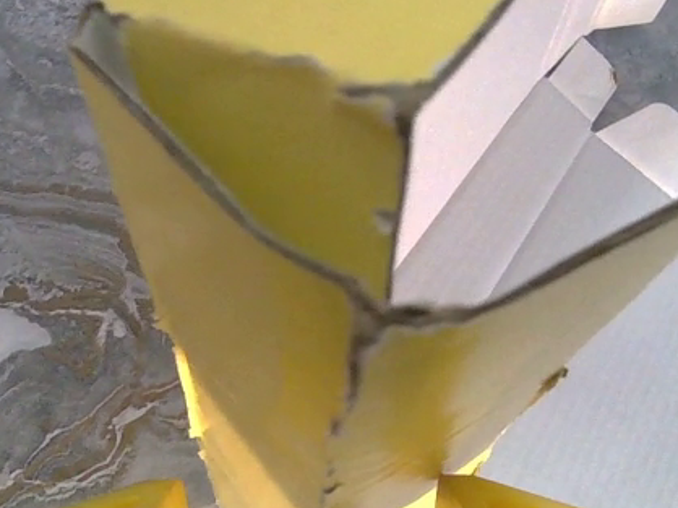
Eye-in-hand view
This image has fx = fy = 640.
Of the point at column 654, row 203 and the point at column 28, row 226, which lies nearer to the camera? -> The point at column 28, row 226
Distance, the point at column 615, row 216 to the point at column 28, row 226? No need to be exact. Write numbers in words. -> Twenty centimetres
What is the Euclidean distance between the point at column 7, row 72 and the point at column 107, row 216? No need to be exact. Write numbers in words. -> Five centimetres
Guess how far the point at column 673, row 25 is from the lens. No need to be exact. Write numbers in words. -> Thirty-one centimetres
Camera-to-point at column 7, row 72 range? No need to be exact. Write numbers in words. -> Seventeen centimetres
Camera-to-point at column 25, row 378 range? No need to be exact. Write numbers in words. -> Fourteen centimetres
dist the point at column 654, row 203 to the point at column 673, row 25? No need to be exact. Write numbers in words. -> Eleven centimetres
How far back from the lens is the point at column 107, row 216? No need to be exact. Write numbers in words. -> Seventeen centimetres
